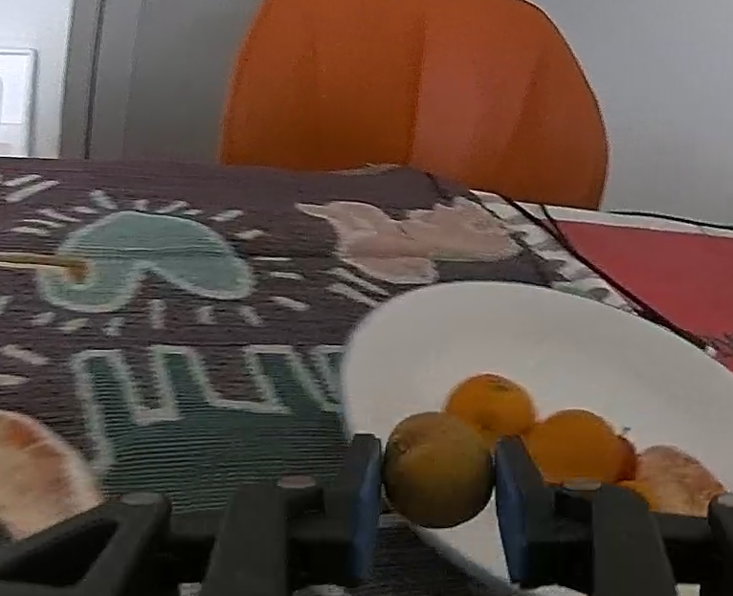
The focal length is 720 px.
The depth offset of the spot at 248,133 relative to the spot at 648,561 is 603 millimeters.
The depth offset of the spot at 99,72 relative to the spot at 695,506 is 1271 millimeters.
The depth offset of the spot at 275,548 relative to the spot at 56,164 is -376 millimeters.
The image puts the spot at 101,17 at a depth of 1461 millimeters.
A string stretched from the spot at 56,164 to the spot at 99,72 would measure 1220 millimeters.
